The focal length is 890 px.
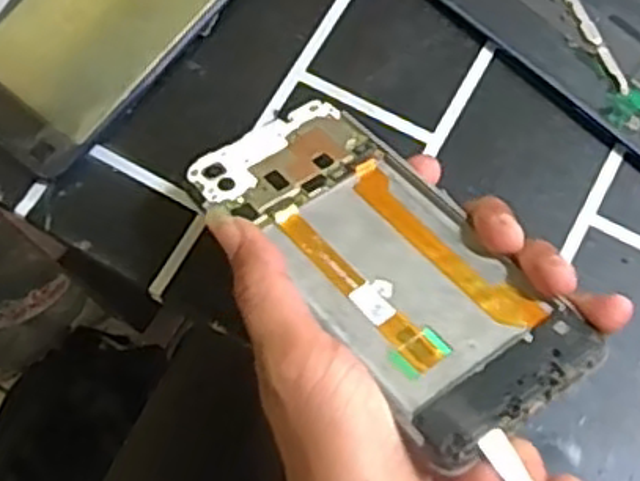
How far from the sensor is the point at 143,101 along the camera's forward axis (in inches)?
15.76

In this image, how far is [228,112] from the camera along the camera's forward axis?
39.6 cm

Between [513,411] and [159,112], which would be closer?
[513,411]

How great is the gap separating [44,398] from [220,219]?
684 mm

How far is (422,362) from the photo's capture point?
28.3cm

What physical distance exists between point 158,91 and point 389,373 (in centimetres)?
18.7

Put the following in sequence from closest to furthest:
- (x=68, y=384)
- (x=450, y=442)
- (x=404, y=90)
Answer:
1. (x=450, y=442)
2. (x=404, y=90)
3. (x=68, y=384)

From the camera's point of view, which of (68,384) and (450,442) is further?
(68,384)

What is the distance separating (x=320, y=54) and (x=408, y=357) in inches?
6.79

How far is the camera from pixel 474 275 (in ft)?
0.997

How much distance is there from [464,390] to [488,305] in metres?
0.035

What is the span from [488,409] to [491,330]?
3.1 centimetres

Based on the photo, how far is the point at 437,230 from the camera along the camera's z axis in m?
0.318

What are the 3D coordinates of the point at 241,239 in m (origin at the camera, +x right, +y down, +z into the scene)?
(-0.026, 0.000, 0.299)

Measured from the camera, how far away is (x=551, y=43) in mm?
398

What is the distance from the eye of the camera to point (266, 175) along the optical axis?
33.4 cm

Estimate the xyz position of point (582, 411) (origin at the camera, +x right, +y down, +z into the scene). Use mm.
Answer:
(103, 67, 356)

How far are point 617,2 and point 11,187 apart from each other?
0.928ft

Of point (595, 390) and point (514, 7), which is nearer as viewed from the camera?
point (595, 390)

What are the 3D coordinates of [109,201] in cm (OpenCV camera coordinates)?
(-9.1, -1.7, 38.4)

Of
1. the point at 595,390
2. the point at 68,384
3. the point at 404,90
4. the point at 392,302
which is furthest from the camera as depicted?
the point at 68,384

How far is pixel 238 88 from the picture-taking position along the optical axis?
15.71 inches

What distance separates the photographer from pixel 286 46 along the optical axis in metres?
0.404
